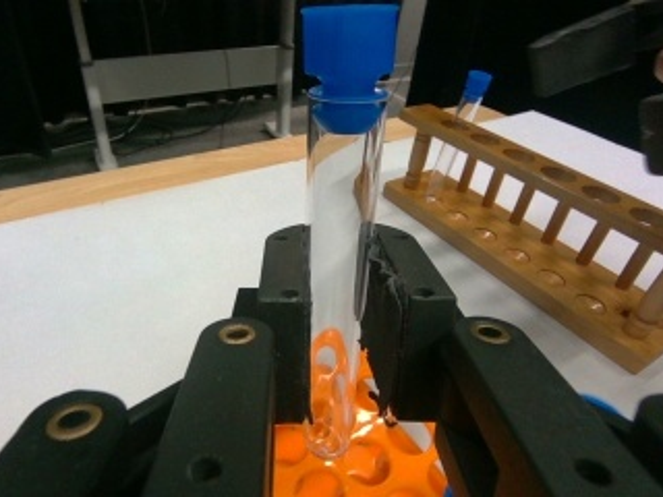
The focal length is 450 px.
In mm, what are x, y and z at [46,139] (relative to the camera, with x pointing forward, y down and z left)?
(1440, -368, 963)

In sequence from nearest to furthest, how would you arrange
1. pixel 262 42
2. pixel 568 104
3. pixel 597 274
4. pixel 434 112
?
pixel 597 274
pixel 434 112
pixel 568 104
pixel 262 42

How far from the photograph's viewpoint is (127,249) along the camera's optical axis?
0.334 m

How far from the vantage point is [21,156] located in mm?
1673

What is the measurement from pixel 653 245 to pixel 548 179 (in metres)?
0.070

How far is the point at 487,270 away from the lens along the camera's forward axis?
14.12 inches

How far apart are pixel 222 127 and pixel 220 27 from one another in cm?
42.4

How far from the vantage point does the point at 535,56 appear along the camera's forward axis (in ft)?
0.687

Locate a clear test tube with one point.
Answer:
(338, 257)

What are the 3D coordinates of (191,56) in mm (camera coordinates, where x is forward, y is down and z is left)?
(1624, -709, 518)

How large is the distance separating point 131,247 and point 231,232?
0.256 ft

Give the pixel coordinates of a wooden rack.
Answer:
[558,235]

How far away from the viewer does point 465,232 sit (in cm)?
37.3

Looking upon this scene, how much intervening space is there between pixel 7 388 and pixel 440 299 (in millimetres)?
257

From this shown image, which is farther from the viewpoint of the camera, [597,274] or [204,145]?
[204,145]

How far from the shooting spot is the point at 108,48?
1652 mm

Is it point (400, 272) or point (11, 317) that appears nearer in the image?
point (400, 272)

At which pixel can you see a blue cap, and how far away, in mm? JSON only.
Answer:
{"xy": [351, 52], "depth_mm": 64}

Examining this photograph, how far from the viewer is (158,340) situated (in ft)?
0.880

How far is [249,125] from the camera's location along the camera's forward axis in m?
2.117
